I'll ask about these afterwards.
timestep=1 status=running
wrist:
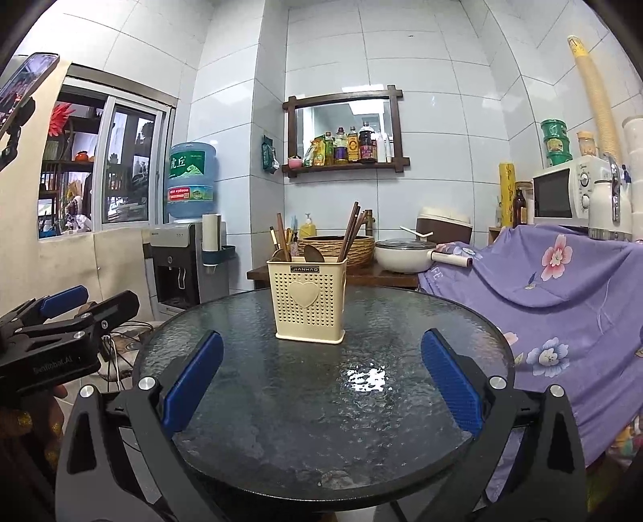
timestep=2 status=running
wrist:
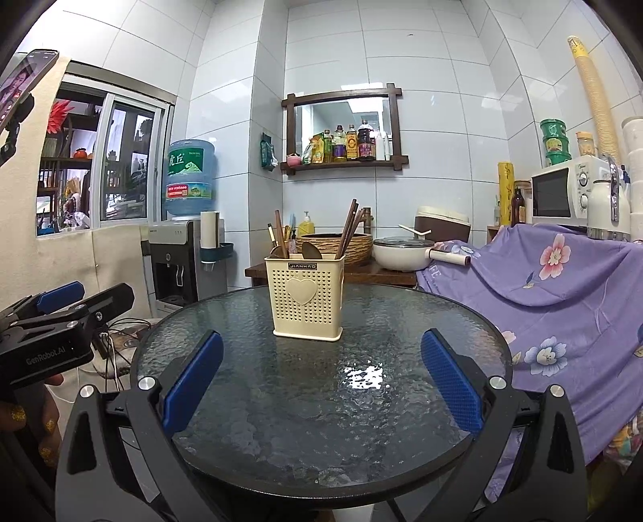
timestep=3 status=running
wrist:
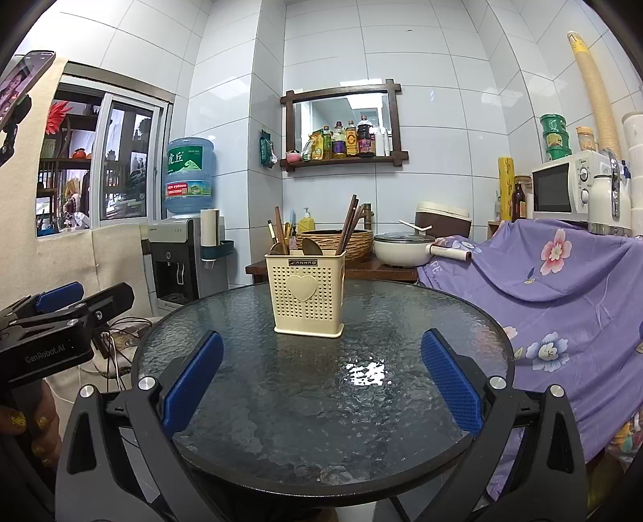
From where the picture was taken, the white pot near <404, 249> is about 96.3 cm away.
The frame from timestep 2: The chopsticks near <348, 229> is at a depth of 47.0 cm.
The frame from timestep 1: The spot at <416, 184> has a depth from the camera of 132.4 cm.
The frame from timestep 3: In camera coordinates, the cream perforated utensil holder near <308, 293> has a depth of 44.1 cm.
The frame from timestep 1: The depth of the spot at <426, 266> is 97.3 cm.
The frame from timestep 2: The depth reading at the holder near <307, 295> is 44.1 cm.
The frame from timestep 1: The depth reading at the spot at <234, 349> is 42.1 cm.
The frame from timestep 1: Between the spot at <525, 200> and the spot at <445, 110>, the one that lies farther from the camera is the spot at <445, 110>.
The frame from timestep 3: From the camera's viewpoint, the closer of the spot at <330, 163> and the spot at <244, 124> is the spot at <244, 124>.
